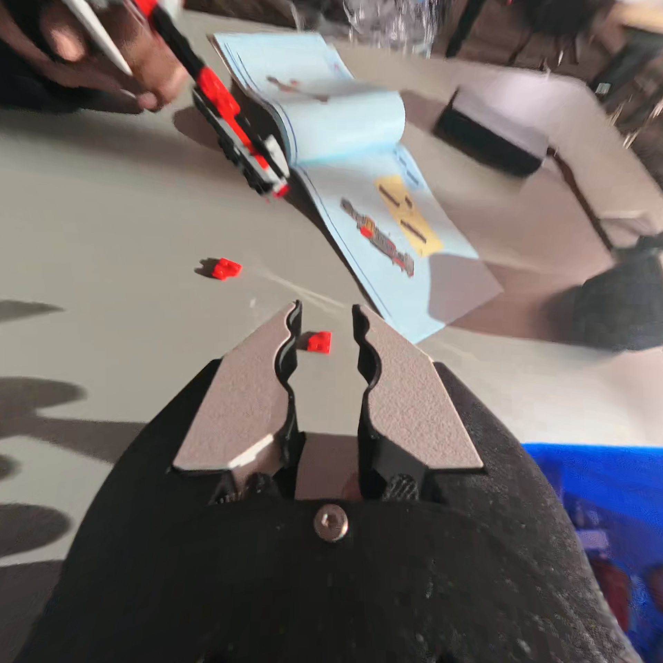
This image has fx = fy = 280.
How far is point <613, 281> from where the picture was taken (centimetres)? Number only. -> 26.1
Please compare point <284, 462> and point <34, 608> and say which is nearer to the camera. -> point <284, 462>
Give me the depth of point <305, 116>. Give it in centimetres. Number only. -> 24.0
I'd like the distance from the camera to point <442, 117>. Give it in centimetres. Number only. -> 32.4
